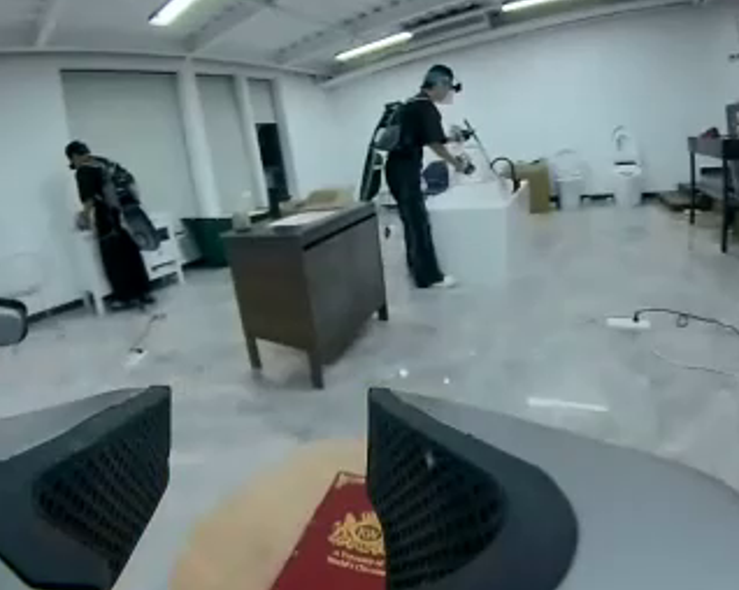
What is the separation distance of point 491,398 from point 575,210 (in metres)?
3.96

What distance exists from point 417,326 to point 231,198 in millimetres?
3473

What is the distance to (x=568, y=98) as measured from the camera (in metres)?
4.08

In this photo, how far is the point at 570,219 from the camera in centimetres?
408.2

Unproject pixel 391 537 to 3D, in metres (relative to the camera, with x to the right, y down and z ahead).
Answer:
(0.009, 0.065, 0.091)

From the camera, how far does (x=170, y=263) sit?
131.23 inches

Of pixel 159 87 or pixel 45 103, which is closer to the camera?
pixel 45 103

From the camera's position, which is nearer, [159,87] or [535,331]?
[535,331]

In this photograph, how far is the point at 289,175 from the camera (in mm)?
4986

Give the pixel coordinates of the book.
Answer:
(324,572)

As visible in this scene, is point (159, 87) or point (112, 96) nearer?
point (112, 96)

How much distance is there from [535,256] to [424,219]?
3.906ft

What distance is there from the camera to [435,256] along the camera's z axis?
268.0cm

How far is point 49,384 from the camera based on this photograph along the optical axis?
1575mm

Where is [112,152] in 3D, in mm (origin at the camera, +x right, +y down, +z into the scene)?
(-2760, -1517, 2914)

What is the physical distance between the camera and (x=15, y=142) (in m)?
1.96

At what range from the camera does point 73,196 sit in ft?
8.44

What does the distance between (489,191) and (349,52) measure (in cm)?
325.8
